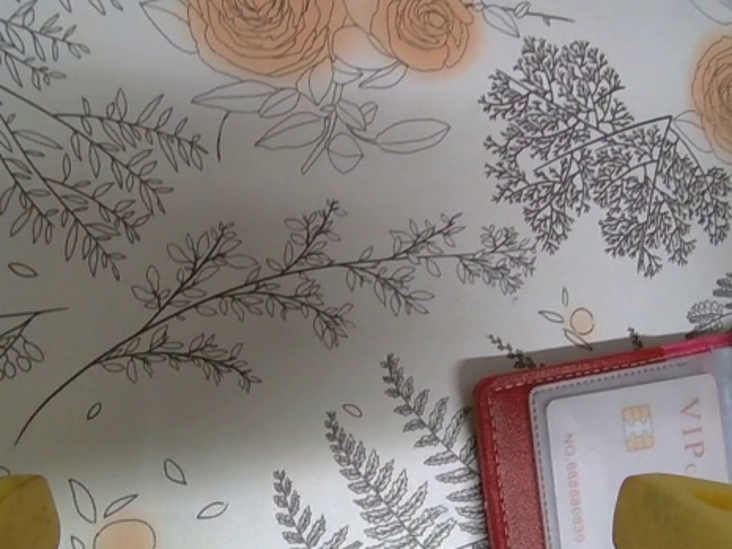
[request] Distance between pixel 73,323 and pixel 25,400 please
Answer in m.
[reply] 0.019 metres
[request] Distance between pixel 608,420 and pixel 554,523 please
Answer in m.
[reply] 0.030 metres
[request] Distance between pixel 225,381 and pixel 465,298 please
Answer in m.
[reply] 0.063 metres
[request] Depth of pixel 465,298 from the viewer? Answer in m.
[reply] 0.159 metres
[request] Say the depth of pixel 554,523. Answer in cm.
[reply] 15.3 centimetres
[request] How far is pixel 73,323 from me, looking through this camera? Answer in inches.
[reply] 5.2 inches
